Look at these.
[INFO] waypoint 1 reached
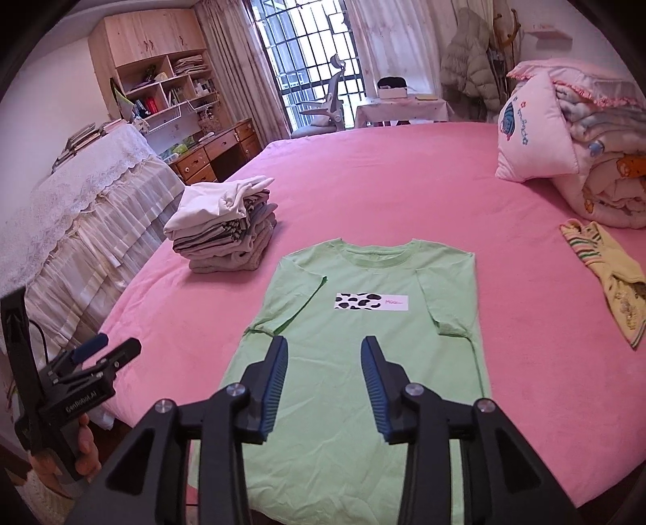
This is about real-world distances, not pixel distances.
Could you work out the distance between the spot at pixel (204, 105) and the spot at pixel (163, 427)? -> Approximately 281.1 centimetres.
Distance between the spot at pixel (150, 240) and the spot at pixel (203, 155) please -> Approximately 88.9 centimetres.
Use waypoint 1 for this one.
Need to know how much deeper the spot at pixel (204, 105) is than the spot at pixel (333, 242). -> Approximately 127.0 centimetres.
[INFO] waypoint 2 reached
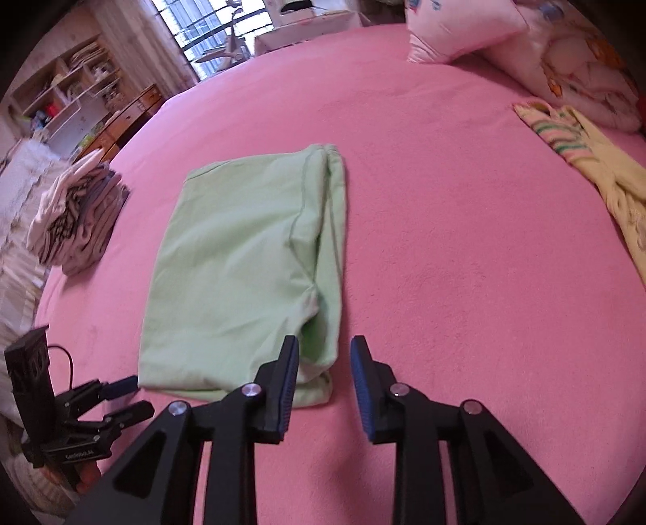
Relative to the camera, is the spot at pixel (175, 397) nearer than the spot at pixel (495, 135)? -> Yep.
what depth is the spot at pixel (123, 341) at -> Approximately 23.8 centimetres.
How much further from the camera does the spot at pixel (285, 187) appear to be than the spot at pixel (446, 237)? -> Approximately 7.5 centimetres.
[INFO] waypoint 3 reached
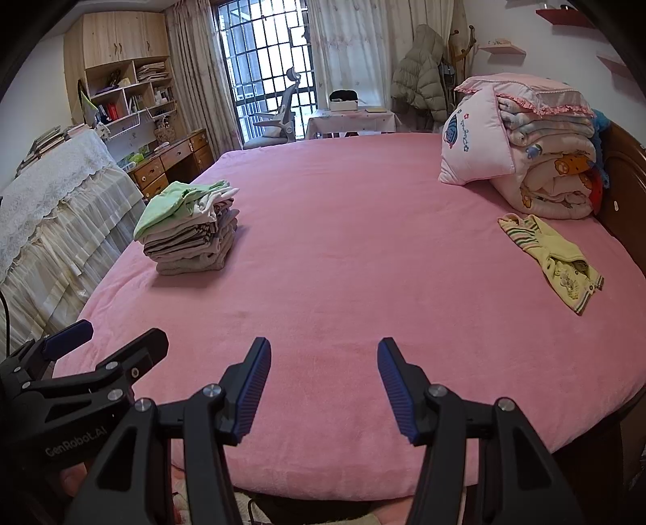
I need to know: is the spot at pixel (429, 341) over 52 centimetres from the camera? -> Nope.
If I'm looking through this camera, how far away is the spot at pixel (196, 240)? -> Approximately 55.5 centimetres.
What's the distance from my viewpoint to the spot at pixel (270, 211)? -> Approximately 79.9 centimetres.
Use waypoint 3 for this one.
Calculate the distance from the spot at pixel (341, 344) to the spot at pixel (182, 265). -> Approximately 48.9 centimetres.
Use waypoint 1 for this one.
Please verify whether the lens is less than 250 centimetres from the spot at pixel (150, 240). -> Yep.
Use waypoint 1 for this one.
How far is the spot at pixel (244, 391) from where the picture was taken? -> Approximately 7.6 centimetres.
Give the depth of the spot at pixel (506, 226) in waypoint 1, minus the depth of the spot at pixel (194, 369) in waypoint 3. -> 9.3 centimetres.
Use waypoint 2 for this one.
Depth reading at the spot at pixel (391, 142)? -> Approximately 27.1 centimetres.
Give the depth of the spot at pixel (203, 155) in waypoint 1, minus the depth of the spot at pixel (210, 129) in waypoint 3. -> -42.9 centimetres.
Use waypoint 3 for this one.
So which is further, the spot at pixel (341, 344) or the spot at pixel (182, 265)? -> The spot at pixel (182, 265).
